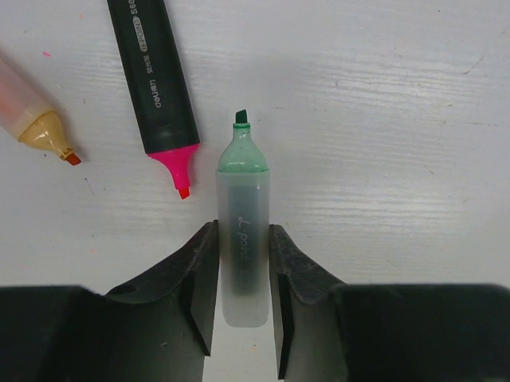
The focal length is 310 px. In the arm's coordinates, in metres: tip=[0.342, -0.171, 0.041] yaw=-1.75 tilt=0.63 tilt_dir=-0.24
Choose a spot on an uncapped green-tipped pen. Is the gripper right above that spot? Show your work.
Uncapped green-tipped pen: pixel (241, 192)
Going straight down, the gripper lands at: (245, 229)
Gap right in the image ~ -0.002 m
Gap up in the image ~ 0.021 m
Image right, in the arm's axes = (cos(yaw), sin(yaw)) = (cos(-1.75), sin(-1.75)) = (-0.178, -0.984)
Image up, in the arm's axes = (-sin(yaw), cos(yaw)) = (0.984, -0.178)
Move = gap right * image right + gap up * image up = -0.002 * (-0.178, -0.984) + 0.021 * (0.984, -0.178) = (0.021, -0.002) m
Target = tip + move = (0.342, -0.171) + (0.021, -0.002) = (0.363, -0.173) m
Distance to move = sqrt(0.021**2 + (-0.002)**2) = 0.021 m
Lined up (within 0.02 m)? 0.021 >= 0.02, so no
